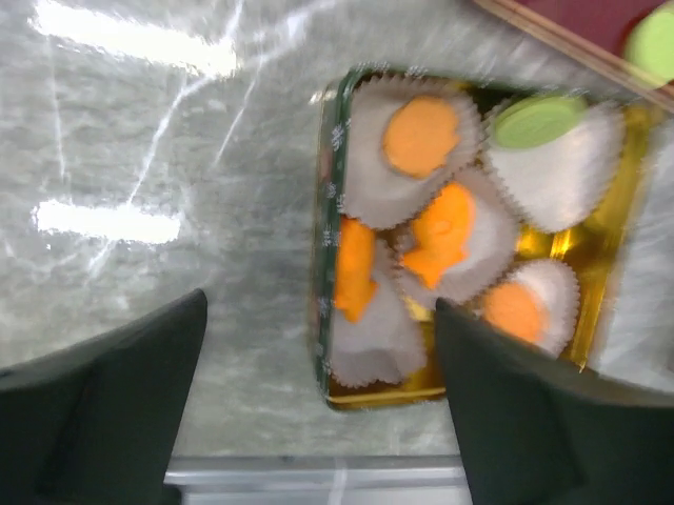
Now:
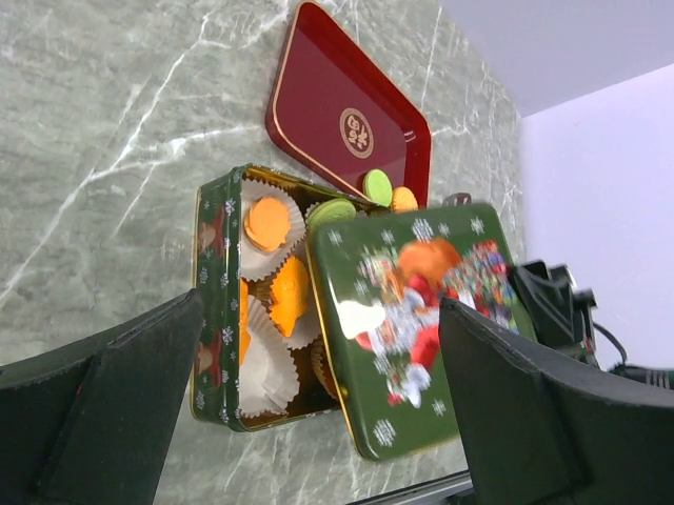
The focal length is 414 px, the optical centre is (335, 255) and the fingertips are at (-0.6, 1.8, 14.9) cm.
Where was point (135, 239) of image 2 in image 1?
[240, 166]
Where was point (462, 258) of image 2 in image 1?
out of view
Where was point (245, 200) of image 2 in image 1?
[384, 107]
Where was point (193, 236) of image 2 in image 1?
[315, 156]
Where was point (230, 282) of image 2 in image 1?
[330, 243]
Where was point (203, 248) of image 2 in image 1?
[321, 178]
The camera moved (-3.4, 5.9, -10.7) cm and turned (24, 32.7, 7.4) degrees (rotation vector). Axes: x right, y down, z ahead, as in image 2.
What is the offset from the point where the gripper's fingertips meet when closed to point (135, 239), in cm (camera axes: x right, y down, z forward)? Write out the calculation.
Match in image 1: (240, 166)
Lens distortion: small
Corrected for the turn = (240, 166) rotated by (-24, -32.7, -7.4) degrees = (-96, 386)
Disparity in x = -96 − 135 = -231 px
Pixels from centre = -96 − 335 = -431 px
Depth = (focal length × move right − pixels from centre × move ahead) / disparity = (414 × (-3.4) − (-431) × (-10.7)) / (-231) = (-1407.6 − 4611.7) / (-231) = -6019.3 / (-231) = 26.1 cm
Right of the camera = (x − centre x) × depth / focal length = (135 − 335) × 26.1 / 414 = -12.6 cm
Down from the camera = (y − centre y) × depth / focal length = (239 − 255) × 26.1 / 414 = -1.0 cm
From the fingertips = (right, down, depth) − fingertips = (-12.6, -1.0, 26.1) − (-0.6, 1.8, 14.9) = (-12.0, -2.8, 11.2) cm
Would the fingertips close on that exact spot? no
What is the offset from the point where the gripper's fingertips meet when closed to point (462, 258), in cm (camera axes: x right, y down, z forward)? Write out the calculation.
Match in image 1: out of view, so can't triangulate
Depth ≈ 32.9 cm
Right of the camera = (x − centre x) × depth / focal length = (462 − 335) × 32.9 / 414 = 10.1 cm
Down from the camera = (y − centre y) × depth / focal length = (258 − 255) × 32.9 / 414 = 0.2 cm
From the fingertips = (right, down, depth) − fingertips = (10.1, 0.2, 32.9) − (-0.6, 1.8, 14.9) = (10.7, -1.6, 18.0) cm
Would the fingertips close on that exact spot? no
